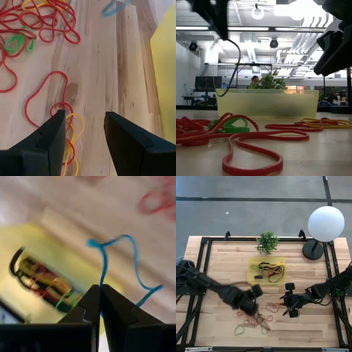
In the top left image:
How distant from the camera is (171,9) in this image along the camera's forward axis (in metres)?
0.245

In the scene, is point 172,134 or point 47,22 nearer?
point 172,134

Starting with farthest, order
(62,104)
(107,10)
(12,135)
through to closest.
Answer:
(107,10)
(62,104)
(12,135)

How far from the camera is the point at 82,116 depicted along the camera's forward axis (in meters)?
0.194

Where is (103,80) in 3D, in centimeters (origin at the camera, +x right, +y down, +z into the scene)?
(2.1, -1.1, 22.7)

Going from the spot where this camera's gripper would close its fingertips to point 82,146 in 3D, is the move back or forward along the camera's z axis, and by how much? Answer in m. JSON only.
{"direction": "forward", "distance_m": 0.068}

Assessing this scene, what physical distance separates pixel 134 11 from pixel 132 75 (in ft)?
0.505

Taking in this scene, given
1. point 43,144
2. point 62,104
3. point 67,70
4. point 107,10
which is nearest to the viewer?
point 43,144

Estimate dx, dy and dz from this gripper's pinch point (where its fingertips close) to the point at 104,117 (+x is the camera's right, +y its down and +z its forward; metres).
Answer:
(0.020, 0.018, 0.092)

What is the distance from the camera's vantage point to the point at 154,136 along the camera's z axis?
0.233 feet

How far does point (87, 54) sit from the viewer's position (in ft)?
0.790

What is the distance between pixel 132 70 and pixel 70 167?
6.44 inches

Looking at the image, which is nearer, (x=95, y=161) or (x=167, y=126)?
(x=95, y=161)

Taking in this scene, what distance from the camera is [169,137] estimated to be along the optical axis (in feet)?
0.666

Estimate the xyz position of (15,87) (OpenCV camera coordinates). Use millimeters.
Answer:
(-89, -1, 187)

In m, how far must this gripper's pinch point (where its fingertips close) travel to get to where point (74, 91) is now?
0.099

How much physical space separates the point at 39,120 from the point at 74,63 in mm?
94

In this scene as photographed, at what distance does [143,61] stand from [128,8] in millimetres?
128

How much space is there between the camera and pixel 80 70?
0.224 meters

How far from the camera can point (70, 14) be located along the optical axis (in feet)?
0.886

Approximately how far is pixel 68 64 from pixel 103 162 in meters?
0.132

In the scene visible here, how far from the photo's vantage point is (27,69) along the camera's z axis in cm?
20.2

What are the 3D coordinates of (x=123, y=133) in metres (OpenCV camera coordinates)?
(0.016, 0.021, 0.076)

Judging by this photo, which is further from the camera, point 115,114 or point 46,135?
point 115,114

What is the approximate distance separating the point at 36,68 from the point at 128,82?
0.132 m

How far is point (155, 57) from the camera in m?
0.267

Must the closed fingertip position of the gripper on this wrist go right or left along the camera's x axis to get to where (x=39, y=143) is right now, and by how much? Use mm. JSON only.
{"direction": "left", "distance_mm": 19}
